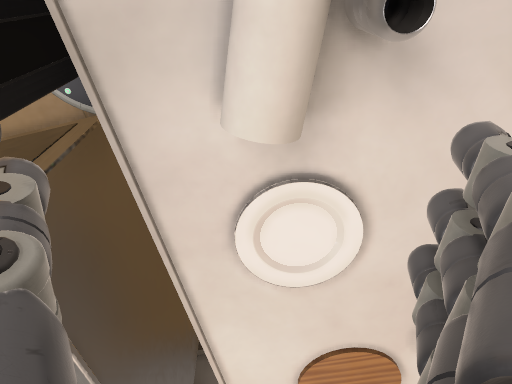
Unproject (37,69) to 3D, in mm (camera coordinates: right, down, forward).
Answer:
(-505, -283, 859)

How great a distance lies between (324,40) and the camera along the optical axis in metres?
0.589

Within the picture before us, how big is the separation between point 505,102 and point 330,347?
0.676 m

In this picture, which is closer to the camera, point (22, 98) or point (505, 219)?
point (505, 219)

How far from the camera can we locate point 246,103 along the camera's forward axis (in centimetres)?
51.2

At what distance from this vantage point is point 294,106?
52.0cm

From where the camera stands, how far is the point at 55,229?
1.057 m

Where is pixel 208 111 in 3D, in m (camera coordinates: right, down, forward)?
(-0.082, -0.139, 0.640)

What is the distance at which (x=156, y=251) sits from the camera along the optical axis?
1.754 m

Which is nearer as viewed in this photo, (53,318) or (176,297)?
(53,318)

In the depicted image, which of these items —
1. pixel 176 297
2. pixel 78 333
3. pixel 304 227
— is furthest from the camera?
pixel 176 297

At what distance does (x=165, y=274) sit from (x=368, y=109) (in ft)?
4.690

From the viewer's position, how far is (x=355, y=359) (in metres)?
0.953

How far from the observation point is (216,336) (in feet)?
3.014

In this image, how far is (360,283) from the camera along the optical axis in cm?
84.4

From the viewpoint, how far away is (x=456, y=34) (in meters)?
0.589

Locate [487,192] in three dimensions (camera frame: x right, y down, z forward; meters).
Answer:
(0.066, 0.000, 0.106)

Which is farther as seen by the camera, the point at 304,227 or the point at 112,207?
the point at 112,207

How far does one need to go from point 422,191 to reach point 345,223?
0.162 meters

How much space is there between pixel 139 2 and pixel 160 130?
201 millimetres

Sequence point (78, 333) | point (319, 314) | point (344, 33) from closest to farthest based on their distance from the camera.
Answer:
point (344, 33) < point (319, 314) < point (78, 333)

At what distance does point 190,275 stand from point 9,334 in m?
0.767

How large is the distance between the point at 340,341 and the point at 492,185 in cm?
92.7
